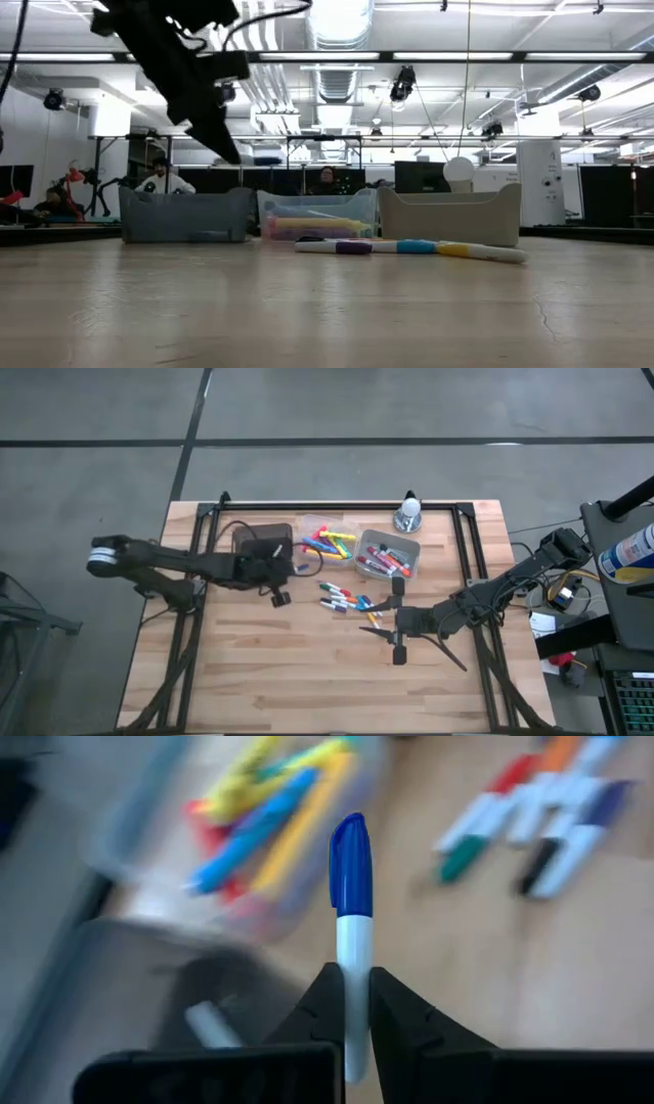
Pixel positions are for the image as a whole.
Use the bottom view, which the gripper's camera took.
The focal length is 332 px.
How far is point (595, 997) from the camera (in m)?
0.178
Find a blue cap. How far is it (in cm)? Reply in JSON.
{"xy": [350, 890], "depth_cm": 11.2}
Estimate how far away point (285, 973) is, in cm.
23.9
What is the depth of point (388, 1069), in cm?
7.7
